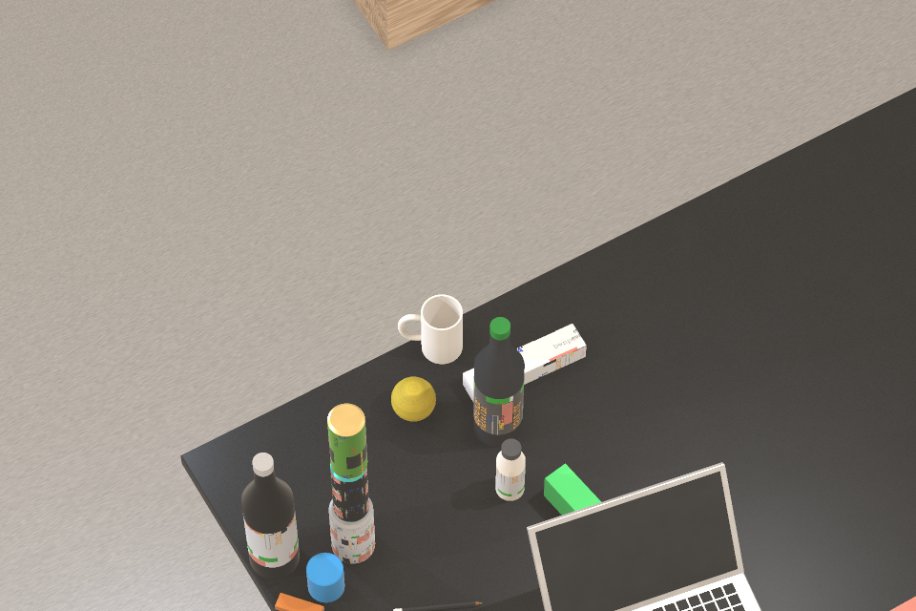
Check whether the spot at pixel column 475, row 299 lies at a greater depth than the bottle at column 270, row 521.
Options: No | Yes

Yes

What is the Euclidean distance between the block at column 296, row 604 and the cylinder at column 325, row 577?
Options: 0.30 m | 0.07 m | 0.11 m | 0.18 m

0.07 m

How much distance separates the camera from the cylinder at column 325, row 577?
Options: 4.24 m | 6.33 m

4.24 m

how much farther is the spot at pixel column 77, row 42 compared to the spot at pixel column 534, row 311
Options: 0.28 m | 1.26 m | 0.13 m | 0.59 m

1.26 m

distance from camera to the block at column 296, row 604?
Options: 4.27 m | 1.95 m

4.27 m

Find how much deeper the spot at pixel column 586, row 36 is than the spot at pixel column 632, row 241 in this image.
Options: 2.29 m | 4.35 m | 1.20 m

1.20 m

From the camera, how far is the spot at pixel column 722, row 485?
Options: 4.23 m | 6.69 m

4.23 m

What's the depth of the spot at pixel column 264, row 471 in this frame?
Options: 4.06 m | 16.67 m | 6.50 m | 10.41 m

4.06 m

